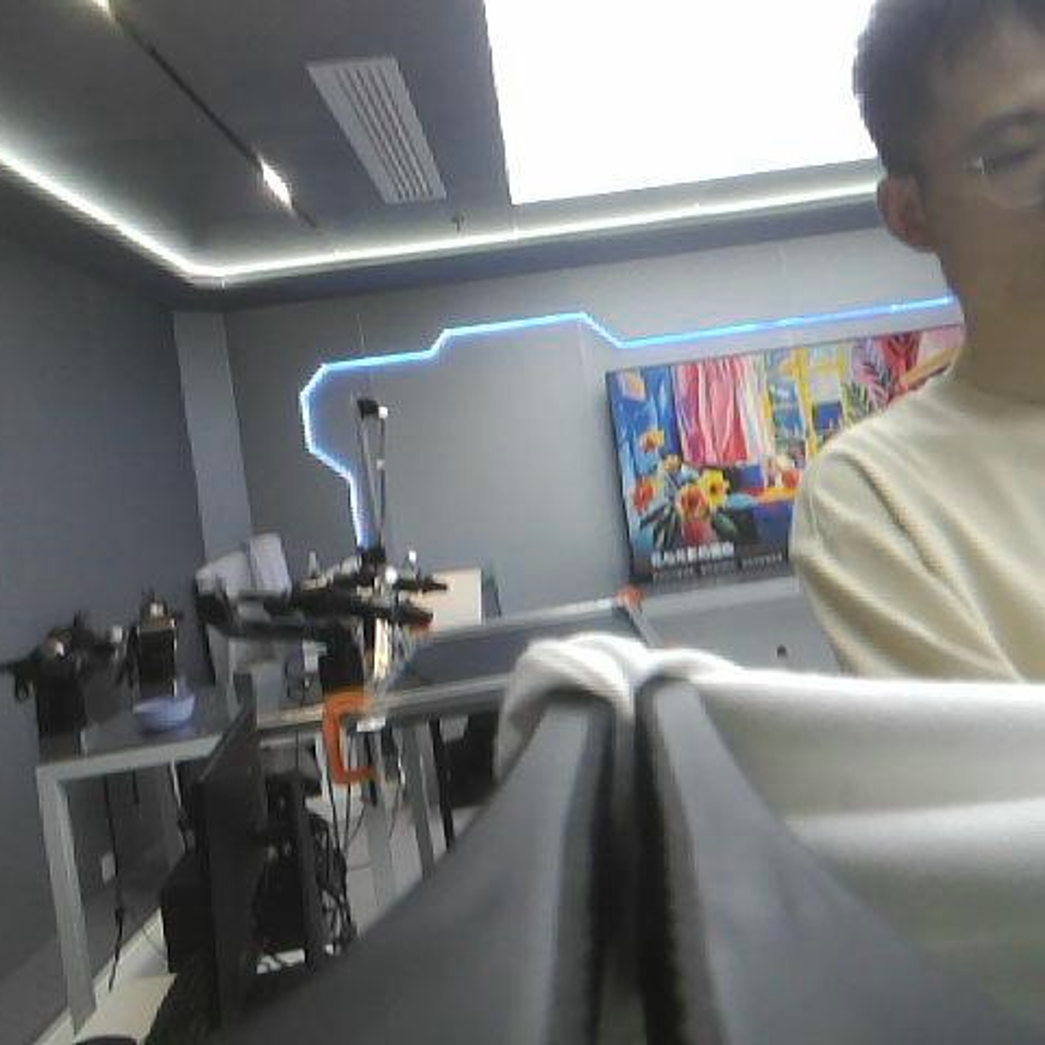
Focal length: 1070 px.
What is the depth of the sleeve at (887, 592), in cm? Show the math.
True size ≈ 8.0 cm
Edges: (829, 639), (923, 564)
Apparent size = √((923 − 829)² + (639 − 564)²) = 120 px
Distance = focal length × true size / apparent size = 1070 × 8.0 / 120 = 71.3 cm
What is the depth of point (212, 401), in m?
4.90
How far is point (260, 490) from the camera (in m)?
4.90
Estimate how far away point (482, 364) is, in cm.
506.3
